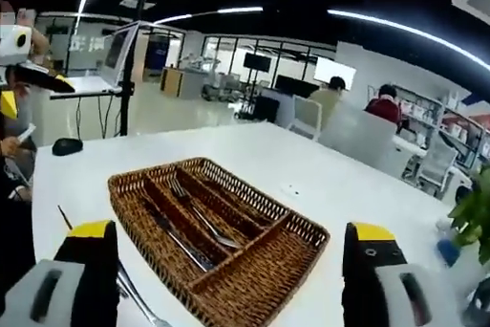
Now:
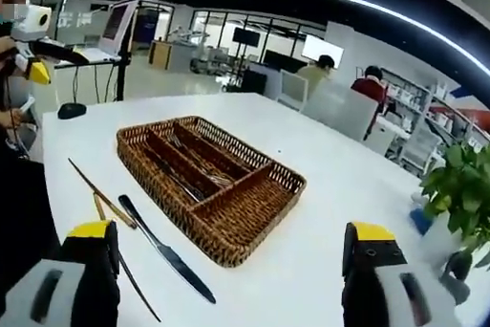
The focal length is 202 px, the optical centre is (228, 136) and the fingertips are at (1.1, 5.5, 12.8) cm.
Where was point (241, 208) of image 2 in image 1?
[252, 273]
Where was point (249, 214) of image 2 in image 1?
[263, 279]
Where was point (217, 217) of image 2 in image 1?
[223, 285]
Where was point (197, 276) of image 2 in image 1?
out of view
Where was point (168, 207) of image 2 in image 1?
[164, 276]
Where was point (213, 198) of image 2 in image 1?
[218, 269]
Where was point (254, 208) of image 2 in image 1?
[268, 271]
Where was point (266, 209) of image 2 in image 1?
[282, 271]
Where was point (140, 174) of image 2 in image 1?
[133, 233]
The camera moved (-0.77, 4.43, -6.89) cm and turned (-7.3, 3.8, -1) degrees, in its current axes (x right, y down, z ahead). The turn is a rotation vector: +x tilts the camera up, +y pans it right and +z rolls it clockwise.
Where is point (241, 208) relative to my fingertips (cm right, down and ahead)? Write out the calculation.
Match in image 1: (252, 273)
Lens distortion: too large to triangulate
Estimated depth ≈ 35.2 cm
Right of the camera ≈ 2.4 cm
Down from the camera ≈ 13.3 cm
Offset = (right, down, depth) - fingertips = (2.4, 13.3, 35.2) - (1.1, 5.5, 12.8) = (1.3, 7.8, 22.4) cm
Is that point where the fingertips would close? no
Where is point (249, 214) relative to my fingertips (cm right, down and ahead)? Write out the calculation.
Match in image 1: (263, 279)
Lens distortion: too large to triangulate
Estimated depth ≈ 34.3 cm
Right of the camera ≈ 3.9 cm
Down from the camera ≈ 14.1 cm
Offset = (right, down, depth) - fingertips = (3.9, 14.1, 34.3) - (1.1, 5.5, 12.8) = (2.8, 8.6, 21.5) cm
Is that point where the fingertips would close? no
